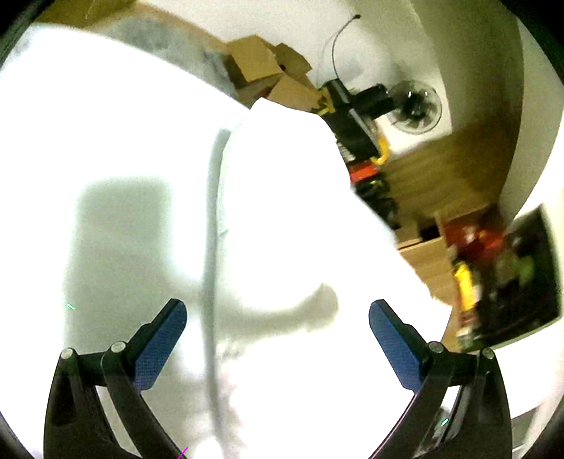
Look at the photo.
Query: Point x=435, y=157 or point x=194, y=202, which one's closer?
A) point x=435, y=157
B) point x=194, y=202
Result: B)
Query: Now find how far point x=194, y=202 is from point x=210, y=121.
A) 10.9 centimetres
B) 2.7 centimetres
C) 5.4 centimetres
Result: A)
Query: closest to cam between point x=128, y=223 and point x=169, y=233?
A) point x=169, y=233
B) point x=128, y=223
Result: B)
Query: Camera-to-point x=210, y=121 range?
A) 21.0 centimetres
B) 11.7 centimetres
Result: A)
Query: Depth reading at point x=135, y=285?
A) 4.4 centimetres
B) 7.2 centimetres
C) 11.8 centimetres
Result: C)
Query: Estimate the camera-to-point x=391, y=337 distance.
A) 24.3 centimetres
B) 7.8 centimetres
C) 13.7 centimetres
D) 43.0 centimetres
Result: B)
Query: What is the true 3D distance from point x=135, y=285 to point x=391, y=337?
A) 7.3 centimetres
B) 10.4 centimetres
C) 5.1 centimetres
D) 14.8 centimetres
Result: D)
